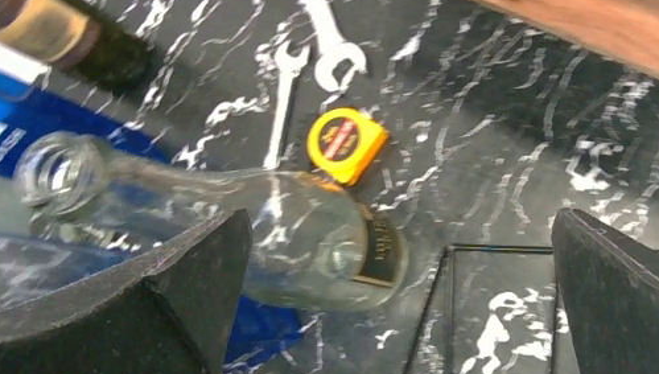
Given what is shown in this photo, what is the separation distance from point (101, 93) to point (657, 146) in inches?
21.53

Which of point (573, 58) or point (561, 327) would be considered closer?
point (561, 327)

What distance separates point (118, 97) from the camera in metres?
0.629

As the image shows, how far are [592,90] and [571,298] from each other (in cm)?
34.5

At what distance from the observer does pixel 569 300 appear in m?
0.129

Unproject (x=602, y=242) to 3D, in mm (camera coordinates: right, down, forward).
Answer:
(53, 11, 107)

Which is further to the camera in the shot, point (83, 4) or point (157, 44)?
point (157, 44)

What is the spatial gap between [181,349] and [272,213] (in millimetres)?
196

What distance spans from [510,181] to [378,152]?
115 millimetres

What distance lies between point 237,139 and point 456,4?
238mm

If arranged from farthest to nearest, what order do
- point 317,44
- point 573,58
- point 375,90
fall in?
point 317,44, point 375,90, point 573,58

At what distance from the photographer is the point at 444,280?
441mm

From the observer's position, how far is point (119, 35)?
1.912 feet

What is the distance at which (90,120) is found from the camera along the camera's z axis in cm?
52.0

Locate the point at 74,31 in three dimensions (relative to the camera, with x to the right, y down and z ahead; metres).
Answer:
(-0.225, -0.140, 0.536)

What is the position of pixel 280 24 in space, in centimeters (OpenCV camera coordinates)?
(-4.6, -15.9, 56.3)

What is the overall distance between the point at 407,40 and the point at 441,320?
0.242 meters

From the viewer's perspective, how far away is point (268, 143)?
53.7cm

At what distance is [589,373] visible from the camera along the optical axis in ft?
0.380

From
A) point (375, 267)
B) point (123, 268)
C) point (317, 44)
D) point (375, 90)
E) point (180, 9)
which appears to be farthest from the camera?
point (180, 9)

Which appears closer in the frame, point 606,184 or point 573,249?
point 573,249

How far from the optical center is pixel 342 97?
20.27 inches

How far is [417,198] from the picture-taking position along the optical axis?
1.524 feet
